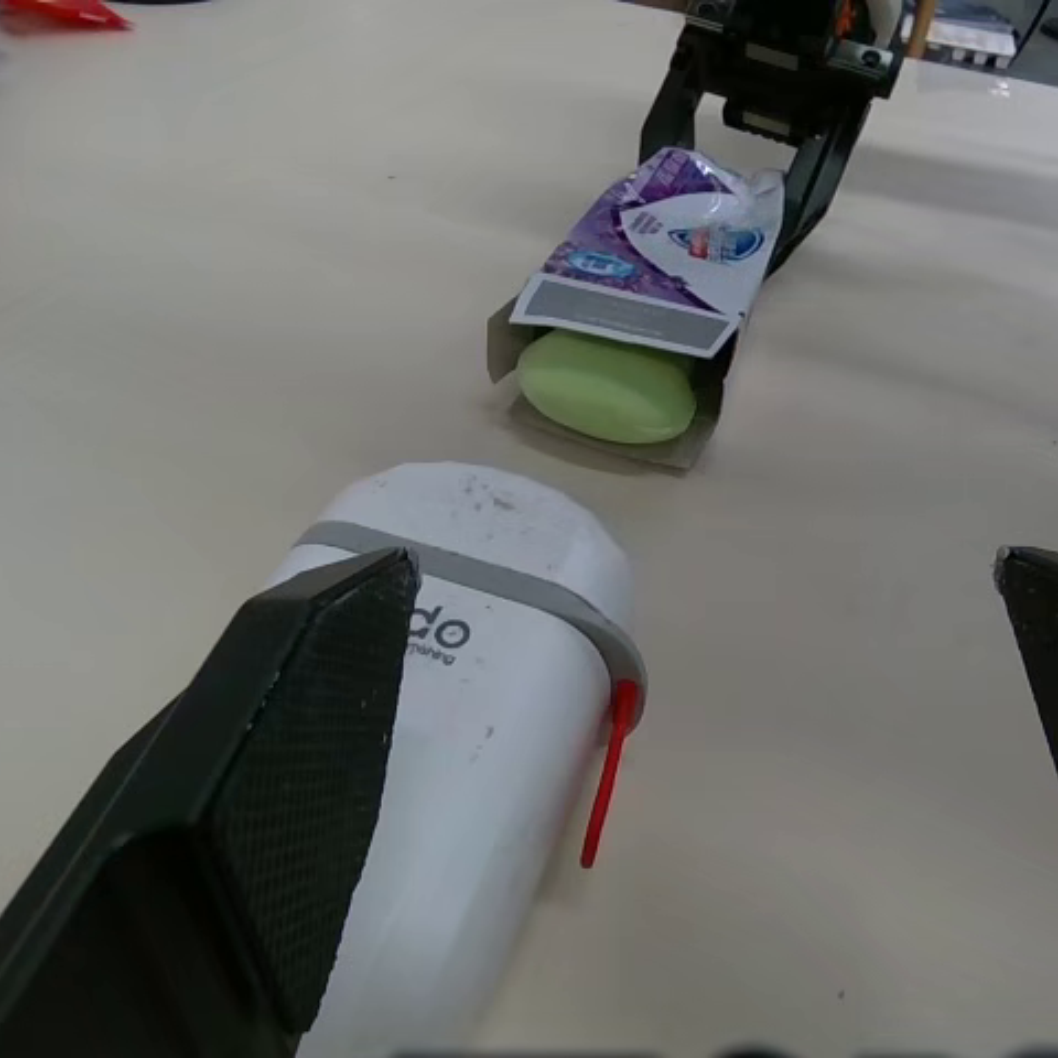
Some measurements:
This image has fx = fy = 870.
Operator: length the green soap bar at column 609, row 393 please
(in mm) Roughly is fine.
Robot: 53 mm
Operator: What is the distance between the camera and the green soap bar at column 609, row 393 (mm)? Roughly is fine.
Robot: 245 mm
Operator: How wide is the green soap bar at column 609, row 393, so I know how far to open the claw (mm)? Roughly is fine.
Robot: 28 mm
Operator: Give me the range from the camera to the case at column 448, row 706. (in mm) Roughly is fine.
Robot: 134 mm
